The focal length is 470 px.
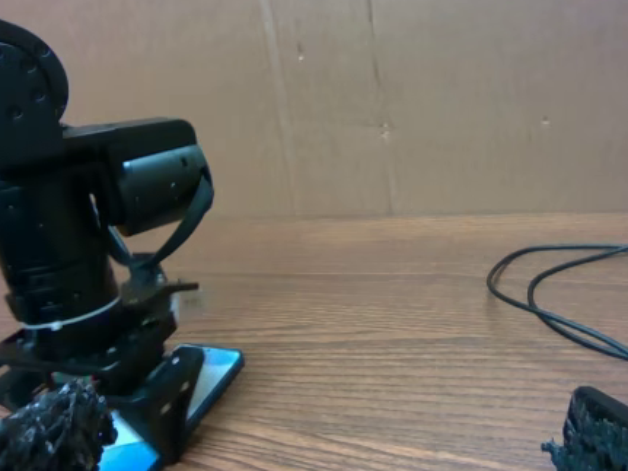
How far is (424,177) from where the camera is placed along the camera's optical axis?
0.617 metres

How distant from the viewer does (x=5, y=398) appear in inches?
12.16

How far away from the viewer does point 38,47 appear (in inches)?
9.49

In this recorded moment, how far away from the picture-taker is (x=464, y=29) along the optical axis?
0.529 meters

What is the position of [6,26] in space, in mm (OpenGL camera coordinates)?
(-146, 99, -231)

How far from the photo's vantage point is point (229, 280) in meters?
0.565

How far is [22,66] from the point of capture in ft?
0.768

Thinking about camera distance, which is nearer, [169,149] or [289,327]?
[169,149]

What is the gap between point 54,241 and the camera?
0.267 m

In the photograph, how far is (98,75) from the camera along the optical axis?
744mm

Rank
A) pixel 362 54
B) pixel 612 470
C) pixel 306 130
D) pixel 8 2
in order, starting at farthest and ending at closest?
pixel 8 2, pixel 306 130, pixel 362 54, pixel 612 470

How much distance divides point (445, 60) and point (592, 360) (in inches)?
14.58

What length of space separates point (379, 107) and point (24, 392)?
0.477 metres

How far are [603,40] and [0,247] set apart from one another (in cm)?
56.7

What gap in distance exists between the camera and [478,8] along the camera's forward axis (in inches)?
20.26

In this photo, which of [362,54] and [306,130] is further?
[306,130]

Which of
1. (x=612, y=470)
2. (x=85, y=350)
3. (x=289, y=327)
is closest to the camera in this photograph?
(x=612, y=470)

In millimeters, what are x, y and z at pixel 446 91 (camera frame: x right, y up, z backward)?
(161, 174, -563)

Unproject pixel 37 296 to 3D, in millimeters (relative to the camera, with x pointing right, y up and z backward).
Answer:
(-155, -34, -272)

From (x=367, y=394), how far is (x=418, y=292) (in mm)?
144

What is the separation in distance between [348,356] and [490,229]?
0.269 metres

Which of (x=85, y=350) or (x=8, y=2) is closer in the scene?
(x=85, y=350)

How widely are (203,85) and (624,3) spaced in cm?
52.3
